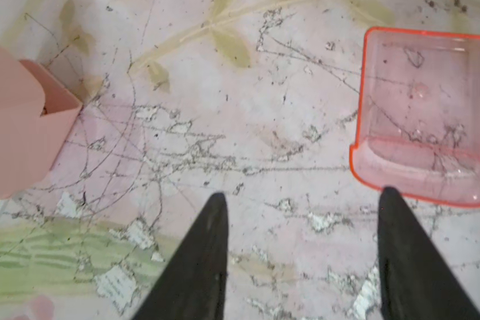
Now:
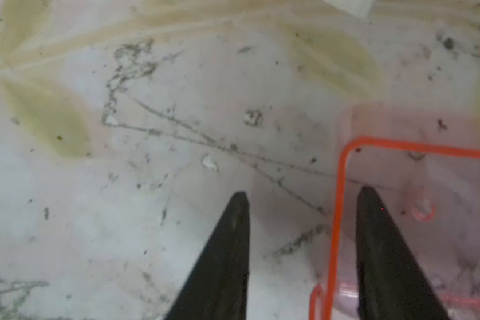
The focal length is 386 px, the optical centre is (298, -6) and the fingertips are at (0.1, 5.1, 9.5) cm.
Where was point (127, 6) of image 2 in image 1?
out of view
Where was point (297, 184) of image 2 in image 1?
[353, 82]
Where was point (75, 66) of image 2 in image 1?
[245, 22]
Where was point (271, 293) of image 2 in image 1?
[340, 144]
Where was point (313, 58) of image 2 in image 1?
[360, 13]
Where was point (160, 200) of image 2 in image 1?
[282, 90]
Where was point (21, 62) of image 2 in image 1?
[220, 20]
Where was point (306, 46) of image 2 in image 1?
[356, 8]
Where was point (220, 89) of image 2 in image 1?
[313, 31]
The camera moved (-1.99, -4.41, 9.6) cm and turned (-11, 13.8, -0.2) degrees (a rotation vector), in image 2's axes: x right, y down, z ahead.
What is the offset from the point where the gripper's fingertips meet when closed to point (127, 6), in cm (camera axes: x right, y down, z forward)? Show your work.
Match in image 1: out of view, so can't triangulate
Depth by eye ≈ 10.2 cm
Right of the camera = (x − centre x) × depth / focal length = (127 − 298) × 10.2 / 386 = -4.5 cm
Down from the camera = (y − centre y) × depth / focal length = (6 − (-6)) × 10.2 / 386 = 0.3 cm
From the fingertips = (right, down, depth) − fingertips = (-4.5, 0.3, 10.2) − (0.1, 5.1, 9.5) = (-4.6, -4.8, 0.7) cm
Would the fingertips close on that exact spot? no
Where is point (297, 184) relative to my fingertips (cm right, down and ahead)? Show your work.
Match in image 1: (353, 82)
Lens distortion: small
With the camera's turn undone = (353, 82) rotated by (11, -13.8, 0.2) degrees = (259, 6)
Parallax in y = 6 − 184 = -178 px
Pixels from centre = 6 − (-6) = 12 px
Depth = (focal length × move down − pixels from centre × move ahead) / parallax = (386 × (-4.41) − 12 × 9.6) / (-178) = (-1702.26 − 115.2) / (-178) = -1817.46 / (-178) = 10.2 cm
Right of the camera ≈ 0.0 cm
Down from the camera ≈ 4.7 cm
From the fingertips = (right, down, depth) − fingertips = (0.0, 4.7, 10.2) − (0.1, 5.1, 9.5) = (-0.1, -0.4, 0.7) cm
Would the fingertips close on that exact spot? maybe
